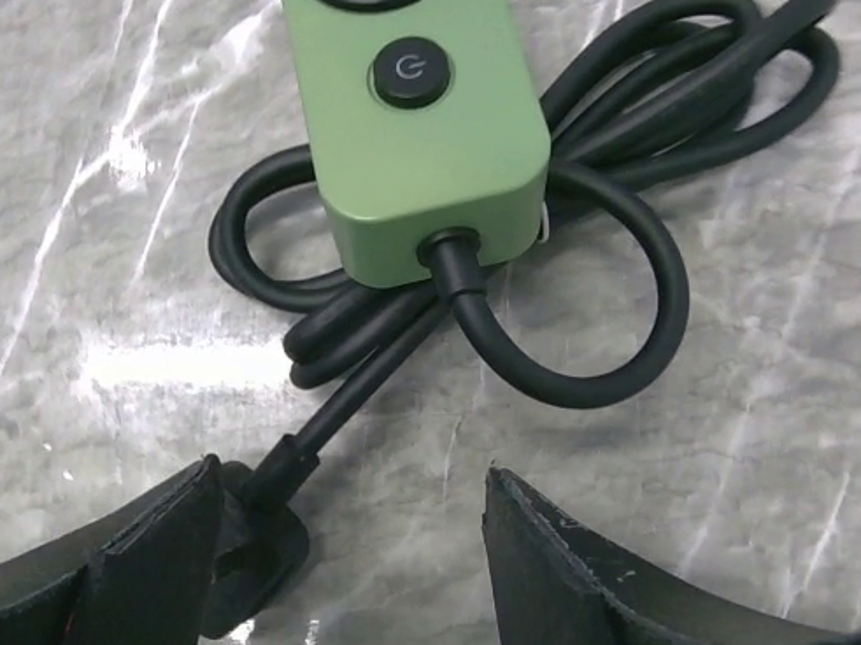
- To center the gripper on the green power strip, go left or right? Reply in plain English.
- To grasp the green power strip, the jaws have to slide right.
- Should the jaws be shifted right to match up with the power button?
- yes
